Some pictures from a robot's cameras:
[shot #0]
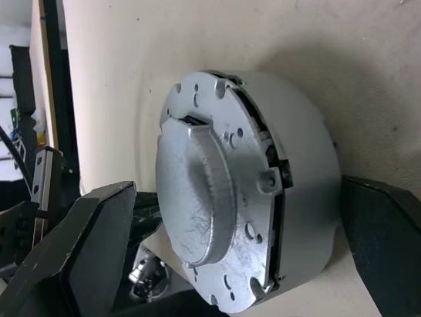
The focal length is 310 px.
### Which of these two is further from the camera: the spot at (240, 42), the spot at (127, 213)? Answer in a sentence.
Of the spot at (240, 42) and the spot at (127, 213), the camera is farther from the spot at (240, 42).

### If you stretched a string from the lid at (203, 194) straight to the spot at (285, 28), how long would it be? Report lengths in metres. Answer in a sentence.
The real-world distance between the lid at (203, 194) and the spot at (285, 28) is approximately 0.072 m.

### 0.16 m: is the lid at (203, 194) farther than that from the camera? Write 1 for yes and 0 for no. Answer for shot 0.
0

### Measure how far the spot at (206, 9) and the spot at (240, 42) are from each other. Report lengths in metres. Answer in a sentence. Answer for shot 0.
The estimated distance from the spot at (240, 42) to the spot at (206, 9) is 0.035 m.

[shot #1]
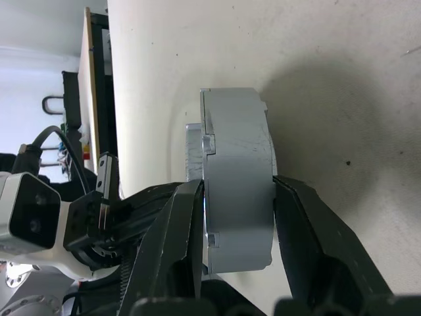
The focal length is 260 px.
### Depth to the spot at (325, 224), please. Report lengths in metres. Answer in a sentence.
The camera is separated from the spot at (325, 224) by 0.067 m.

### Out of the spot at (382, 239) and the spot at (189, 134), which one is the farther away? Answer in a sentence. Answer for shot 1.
Between the spot at (382, 239) and the spot at (189, 134), the one lying at greater depth is the spot at (189, 134).

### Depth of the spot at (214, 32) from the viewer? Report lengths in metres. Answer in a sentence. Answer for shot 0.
From the lens, the spot at (214, 32) is about 0.157 m away.

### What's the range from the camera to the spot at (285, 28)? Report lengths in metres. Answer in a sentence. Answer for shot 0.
Seen from the camera, the spot at (285, 28) lies at a depth of 0.118 m.

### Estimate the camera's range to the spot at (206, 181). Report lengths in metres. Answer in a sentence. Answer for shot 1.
From where the picture was taken, the spot at (206, 181) is about 0.091 m away.

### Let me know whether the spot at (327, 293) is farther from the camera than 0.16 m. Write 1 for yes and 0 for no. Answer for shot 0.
0

